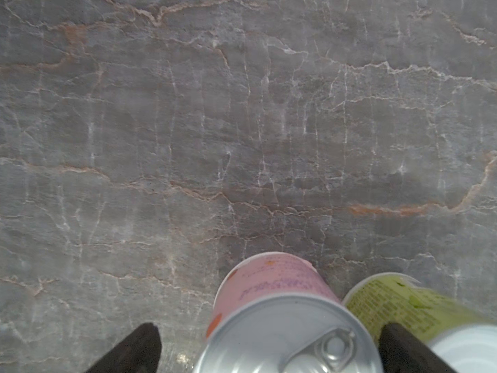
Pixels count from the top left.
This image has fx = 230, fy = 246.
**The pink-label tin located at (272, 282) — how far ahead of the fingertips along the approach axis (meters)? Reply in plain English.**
The gripper's remaining advance to be level with the pink-label tin located at (272, 282) is 0.009 m.

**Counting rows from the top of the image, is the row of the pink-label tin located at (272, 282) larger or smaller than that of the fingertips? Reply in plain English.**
The row number is smaller for the pink-label tin located at (272, 282).

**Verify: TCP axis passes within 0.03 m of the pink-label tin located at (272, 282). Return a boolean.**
true

